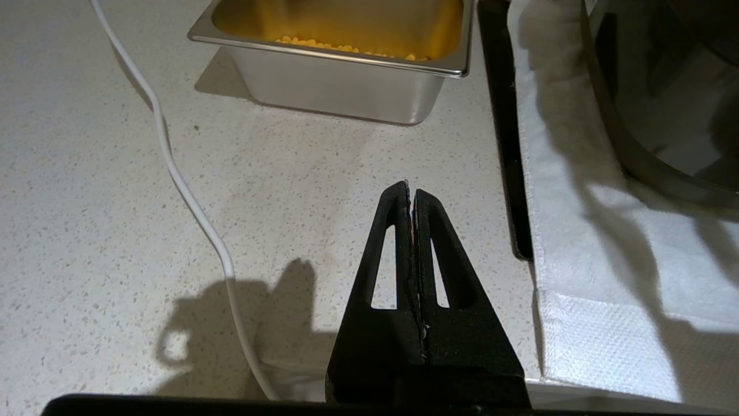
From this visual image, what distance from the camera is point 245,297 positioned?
30.0 cm

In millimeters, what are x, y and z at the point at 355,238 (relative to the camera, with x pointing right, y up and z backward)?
(-13, -22, -333)

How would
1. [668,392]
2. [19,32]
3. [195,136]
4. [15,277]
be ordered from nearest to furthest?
[668,392]
[15,277]
[195,136]
[19,32]

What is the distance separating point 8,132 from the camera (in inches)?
15.33

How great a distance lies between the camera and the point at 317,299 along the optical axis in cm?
30.1

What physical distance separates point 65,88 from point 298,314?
388mm

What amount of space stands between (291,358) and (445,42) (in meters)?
0.337

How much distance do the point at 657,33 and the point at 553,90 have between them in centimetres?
13.9

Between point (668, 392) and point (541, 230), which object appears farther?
point (541, 230)

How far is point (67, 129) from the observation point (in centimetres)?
39.2

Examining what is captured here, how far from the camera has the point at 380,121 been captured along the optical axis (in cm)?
41.1

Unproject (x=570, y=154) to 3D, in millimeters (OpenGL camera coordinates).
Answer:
(208, 61, -388)

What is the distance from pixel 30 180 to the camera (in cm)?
35.7

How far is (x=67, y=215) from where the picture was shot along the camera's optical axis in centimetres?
33.7

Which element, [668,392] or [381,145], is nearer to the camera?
[668,392]

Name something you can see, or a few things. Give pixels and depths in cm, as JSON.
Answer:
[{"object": "cloth", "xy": [606, 278], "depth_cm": 31.5}, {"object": "counter", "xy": [87, 202], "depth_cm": 34.4}]

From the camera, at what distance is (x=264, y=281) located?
0.307m

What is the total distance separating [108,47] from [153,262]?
32.0cm
